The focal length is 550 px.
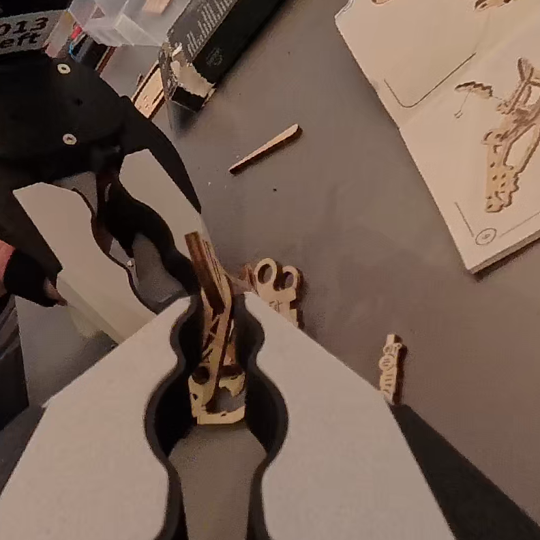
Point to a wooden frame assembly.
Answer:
(215,350)

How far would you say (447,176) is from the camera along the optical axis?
20.5 centimetres

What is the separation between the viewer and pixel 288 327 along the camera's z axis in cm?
11.7

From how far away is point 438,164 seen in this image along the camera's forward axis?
211 millimetres

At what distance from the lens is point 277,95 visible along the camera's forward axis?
341mm

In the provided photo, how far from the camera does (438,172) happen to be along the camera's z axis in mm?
209

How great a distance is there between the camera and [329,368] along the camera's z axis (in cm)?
10.4

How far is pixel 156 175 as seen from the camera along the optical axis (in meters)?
0.26

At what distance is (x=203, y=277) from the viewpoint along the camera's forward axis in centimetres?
14.2
